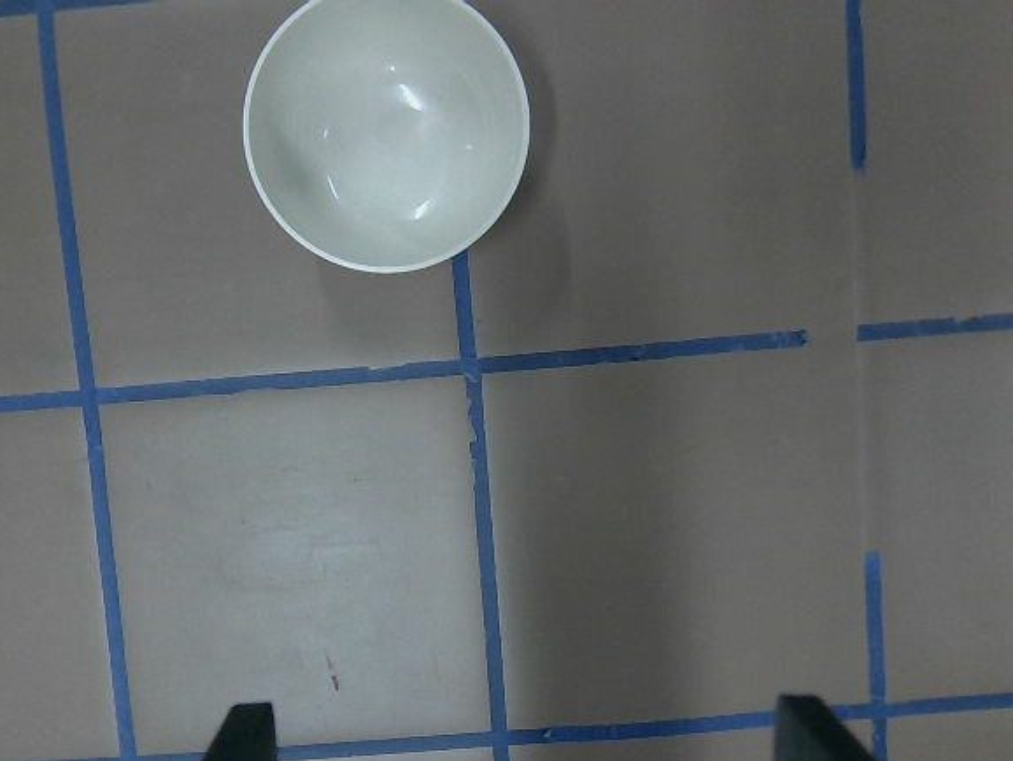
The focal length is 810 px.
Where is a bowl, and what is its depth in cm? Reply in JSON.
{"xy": [388, 109], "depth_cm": 49.0}
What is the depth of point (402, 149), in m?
0.49
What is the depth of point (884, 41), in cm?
48.2
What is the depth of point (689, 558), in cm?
51.1
